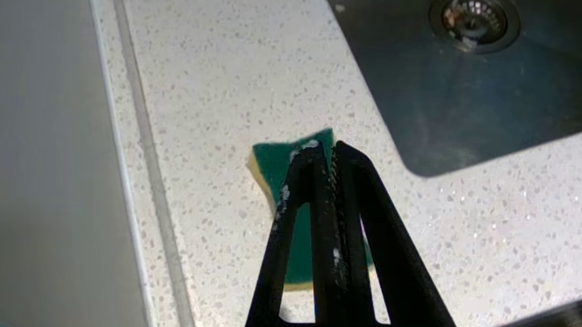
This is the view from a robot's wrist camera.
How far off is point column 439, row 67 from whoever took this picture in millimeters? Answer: 646 mm
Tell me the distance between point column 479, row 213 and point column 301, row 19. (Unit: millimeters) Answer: 189 mm
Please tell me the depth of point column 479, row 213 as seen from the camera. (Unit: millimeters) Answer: 319 mm
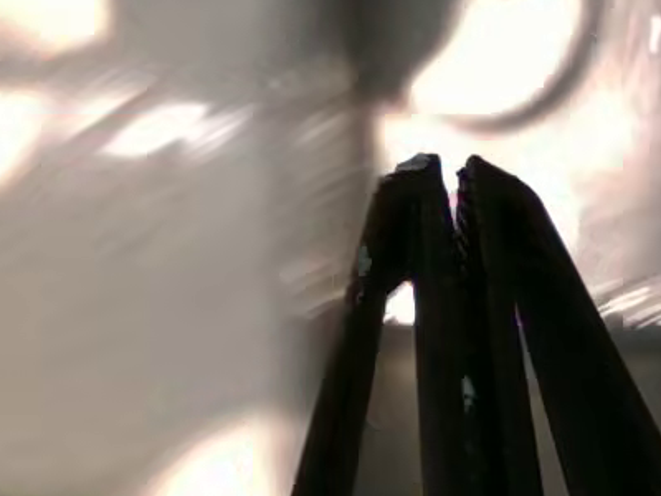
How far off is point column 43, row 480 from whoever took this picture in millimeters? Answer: 261 mm
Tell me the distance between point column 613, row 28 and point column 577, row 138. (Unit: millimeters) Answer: 46 mm
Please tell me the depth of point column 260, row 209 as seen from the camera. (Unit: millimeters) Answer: 247 mm
